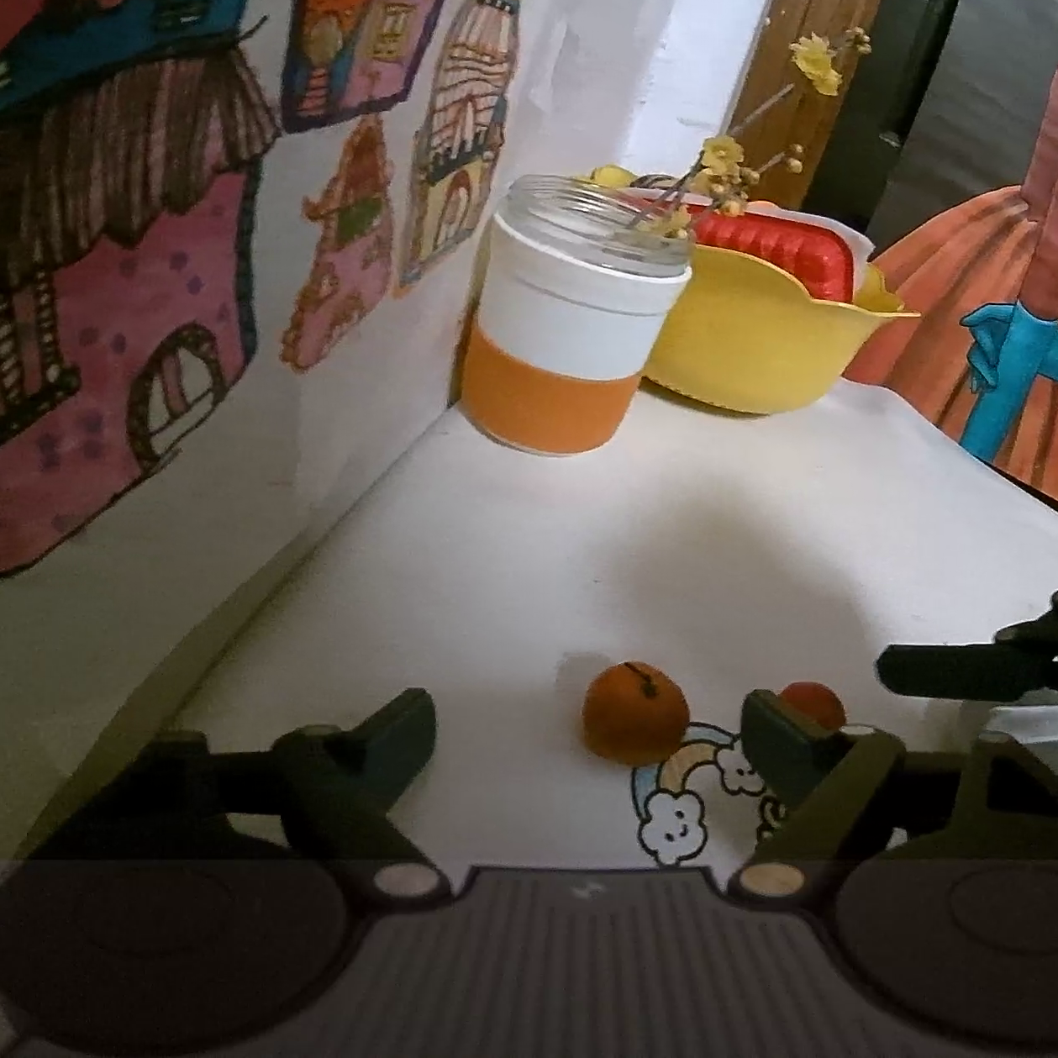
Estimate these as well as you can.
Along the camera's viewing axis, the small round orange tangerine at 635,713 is 16.3 centimetres out.
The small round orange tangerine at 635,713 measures 3.0 centimetres across.
